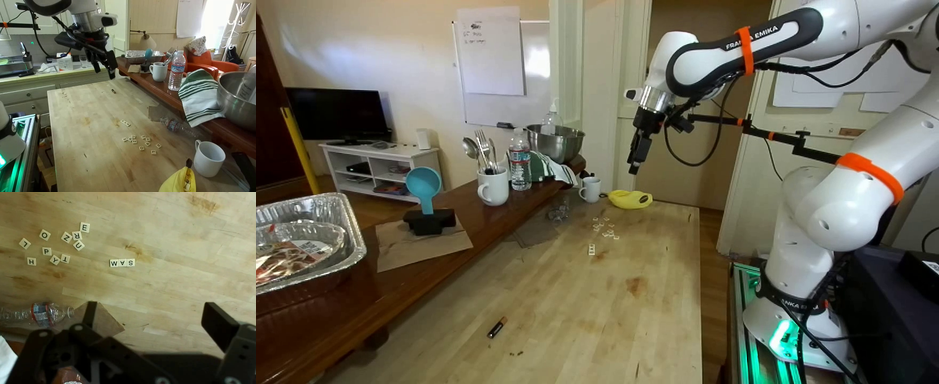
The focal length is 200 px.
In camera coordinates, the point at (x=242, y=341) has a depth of 100mm.
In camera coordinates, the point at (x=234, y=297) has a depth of 524mm.
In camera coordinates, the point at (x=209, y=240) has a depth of 432mm.
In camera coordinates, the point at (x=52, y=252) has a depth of 425mm.
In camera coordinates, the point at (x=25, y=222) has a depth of 385mm.
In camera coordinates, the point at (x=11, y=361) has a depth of 380mm.
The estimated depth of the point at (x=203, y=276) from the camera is 484mm.
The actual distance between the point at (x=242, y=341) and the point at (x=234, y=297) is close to 476mm.
